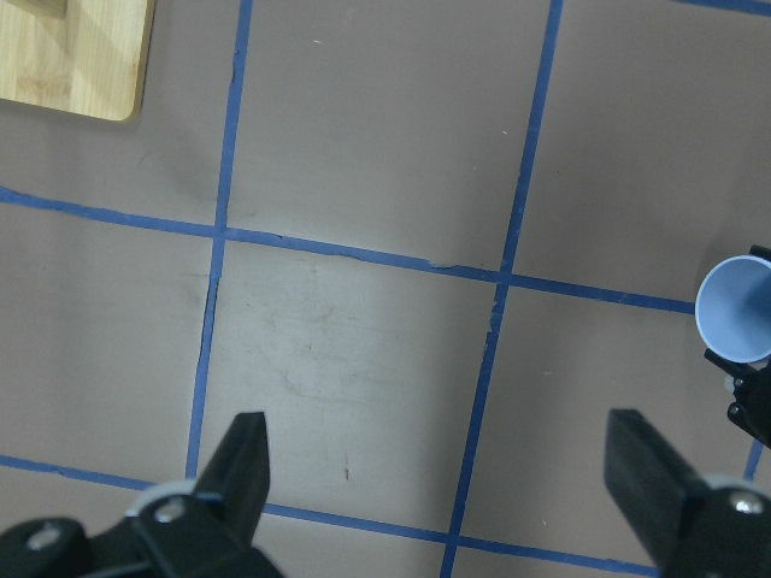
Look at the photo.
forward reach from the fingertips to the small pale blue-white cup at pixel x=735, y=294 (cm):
25.2
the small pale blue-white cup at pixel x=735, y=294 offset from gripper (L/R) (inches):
9.0 to the right
